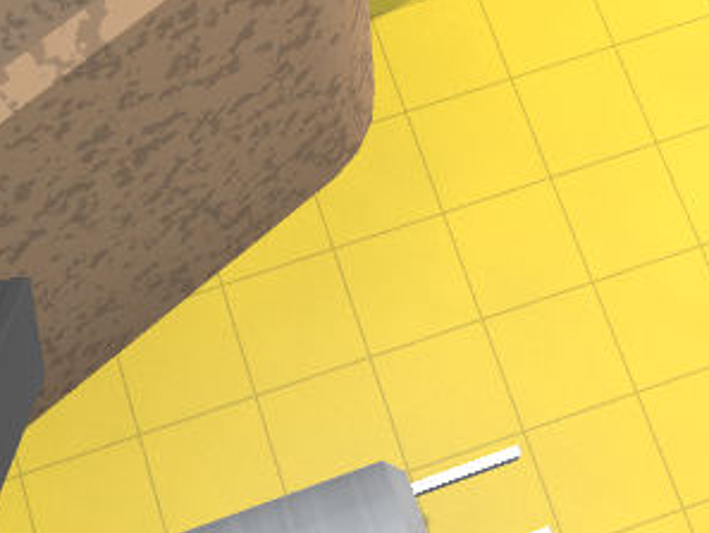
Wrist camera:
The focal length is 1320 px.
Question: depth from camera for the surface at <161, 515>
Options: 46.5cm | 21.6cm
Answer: 21.6cm

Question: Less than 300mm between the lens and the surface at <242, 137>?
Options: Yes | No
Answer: Yes

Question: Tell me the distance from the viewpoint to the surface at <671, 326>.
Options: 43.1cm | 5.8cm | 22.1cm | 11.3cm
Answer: 22.1cm

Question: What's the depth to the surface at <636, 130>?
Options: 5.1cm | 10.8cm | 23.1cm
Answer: 23.1cm

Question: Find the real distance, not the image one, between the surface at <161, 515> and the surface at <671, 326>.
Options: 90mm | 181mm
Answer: 90mm

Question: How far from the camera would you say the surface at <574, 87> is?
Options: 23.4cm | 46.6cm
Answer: 23.4cm

